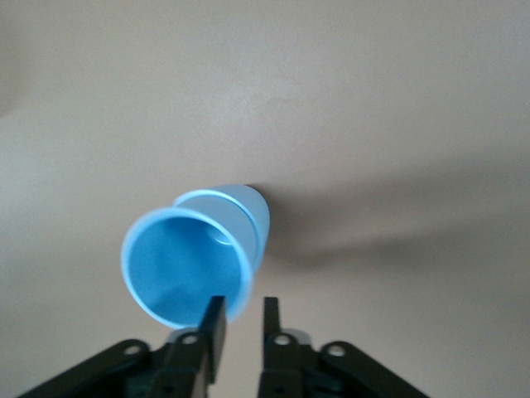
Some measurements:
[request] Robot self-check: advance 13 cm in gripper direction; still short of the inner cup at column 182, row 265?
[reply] No
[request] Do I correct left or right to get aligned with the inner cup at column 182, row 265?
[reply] Left
